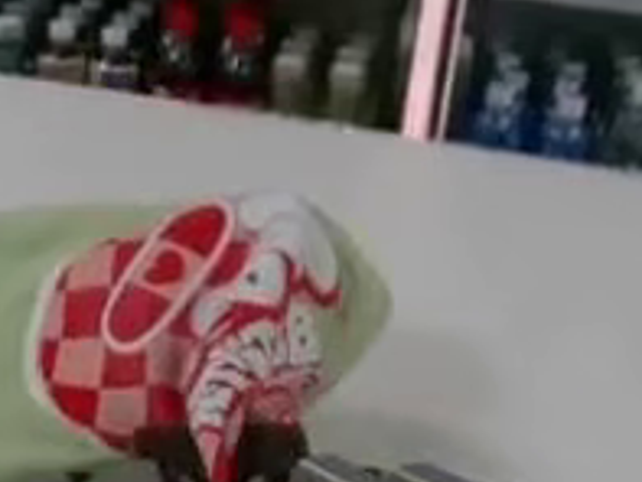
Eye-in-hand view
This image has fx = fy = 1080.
Input: Estimate the distance from the camera to the point at (637, 167). Report lengths in m. Format: JSON
Output: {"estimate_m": 1.31}
Input: What is the depth value of the point at (317, 34) (m)? Format: JSON
Output: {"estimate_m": 1.42}
Input: Please estimate how far the point at (317, 34) lies from the point at (252, 99). Report lengths in m. Format: JSON
Output: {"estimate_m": 0.15}
Input: Give an estimate of the distance between the point at (369, 24) and the point at (624, 99). Report lengths in m. Format: JSON
Output: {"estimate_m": 0.36}
